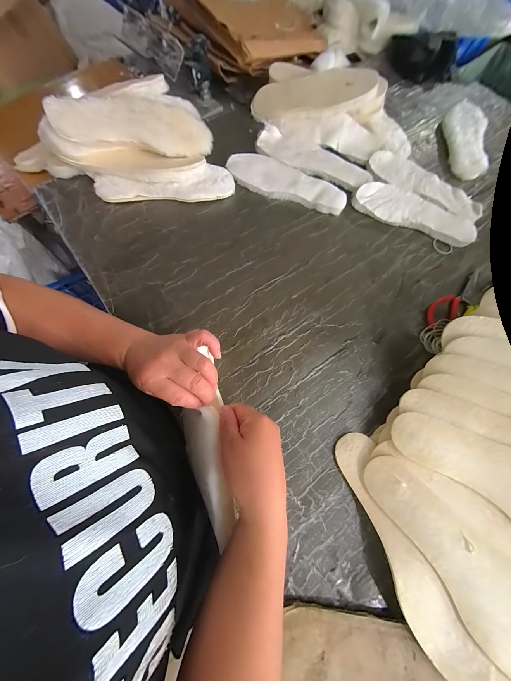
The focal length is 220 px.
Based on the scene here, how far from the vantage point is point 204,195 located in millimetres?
468

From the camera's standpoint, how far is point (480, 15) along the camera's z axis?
0.65m

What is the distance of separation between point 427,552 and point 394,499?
61 mm

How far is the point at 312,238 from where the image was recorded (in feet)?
1.55

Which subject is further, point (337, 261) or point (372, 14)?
point (372, 14)

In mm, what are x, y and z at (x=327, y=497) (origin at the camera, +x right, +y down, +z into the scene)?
(105, 229, 324)

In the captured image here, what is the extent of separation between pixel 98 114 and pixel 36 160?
0.19m

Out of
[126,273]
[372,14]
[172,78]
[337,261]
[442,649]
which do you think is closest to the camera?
[442,649]

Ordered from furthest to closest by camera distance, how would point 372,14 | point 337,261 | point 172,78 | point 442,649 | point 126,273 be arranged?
point 372,14, point 172,78, point 337,261, point 126,273, point 442,649

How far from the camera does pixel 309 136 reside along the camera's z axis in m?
0.54

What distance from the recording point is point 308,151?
20.74 inches

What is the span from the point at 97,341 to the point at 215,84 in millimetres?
780

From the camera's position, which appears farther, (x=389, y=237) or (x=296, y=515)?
(x=389, y=237)

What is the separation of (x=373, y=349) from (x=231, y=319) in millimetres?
266

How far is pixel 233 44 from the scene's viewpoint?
1.759 feet

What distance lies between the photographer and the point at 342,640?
264 millimetres

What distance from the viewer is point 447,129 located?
568 millimetres

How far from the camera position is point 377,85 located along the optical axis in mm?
490

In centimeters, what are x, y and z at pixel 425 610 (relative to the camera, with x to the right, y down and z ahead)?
(20.2, 32.0, 26.3)

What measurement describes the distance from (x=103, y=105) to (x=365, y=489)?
76.7 centimetres

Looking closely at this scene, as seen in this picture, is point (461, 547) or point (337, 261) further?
point (337, 261)

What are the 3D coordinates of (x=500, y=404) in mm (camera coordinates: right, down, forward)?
(327, 86, 296)

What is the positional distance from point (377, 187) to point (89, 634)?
2.396 ft
